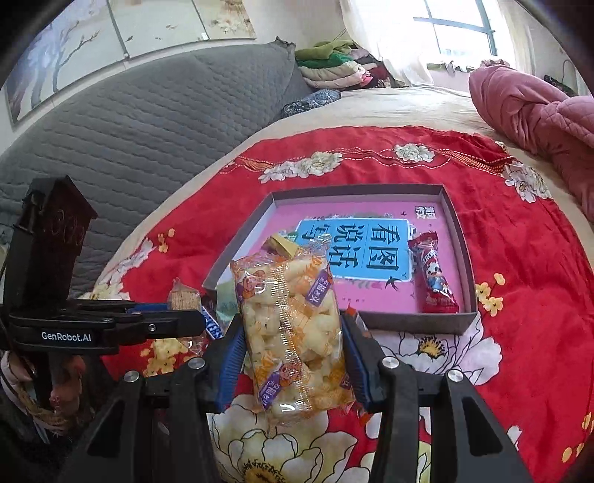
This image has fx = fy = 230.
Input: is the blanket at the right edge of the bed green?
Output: No, it's pink.
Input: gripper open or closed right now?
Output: Partly open, jaws around a snack bag
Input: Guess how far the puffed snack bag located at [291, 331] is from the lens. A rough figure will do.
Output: around 97 mm
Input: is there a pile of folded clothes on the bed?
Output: Yes, there's a stack of folded clothes at the far end by the headboard.
